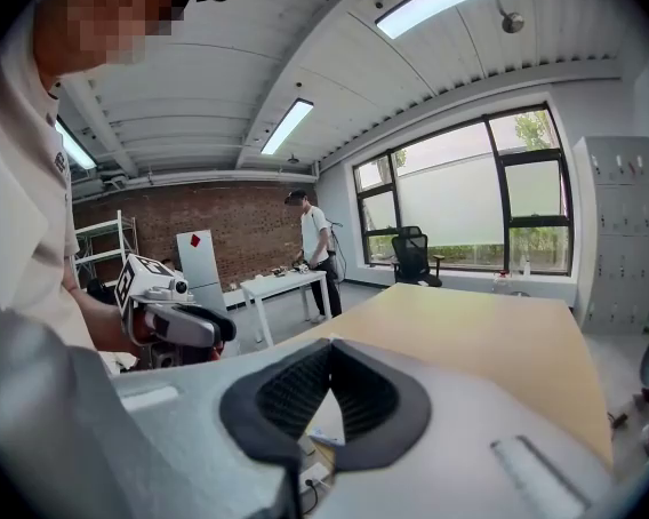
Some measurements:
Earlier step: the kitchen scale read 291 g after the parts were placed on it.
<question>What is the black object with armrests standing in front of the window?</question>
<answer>It is an office chair.</answer>
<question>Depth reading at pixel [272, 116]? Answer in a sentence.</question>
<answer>From the viewpoint of this photo, pixel [272, 116] is 1.95m away.</answer>
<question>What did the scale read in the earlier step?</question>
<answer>291 g</answer>
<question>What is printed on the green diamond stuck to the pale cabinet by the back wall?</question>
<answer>The diamond is red, not green.</answer>
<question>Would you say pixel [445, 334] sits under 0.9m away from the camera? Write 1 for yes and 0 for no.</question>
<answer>1</answer>
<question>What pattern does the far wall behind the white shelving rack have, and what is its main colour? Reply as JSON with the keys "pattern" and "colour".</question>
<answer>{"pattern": "brick", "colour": "brown"}</answer>
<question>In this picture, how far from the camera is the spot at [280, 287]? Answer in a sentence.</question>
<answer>The spot at [280, 287] lies at roughly 1.60m from the camera.</answer>
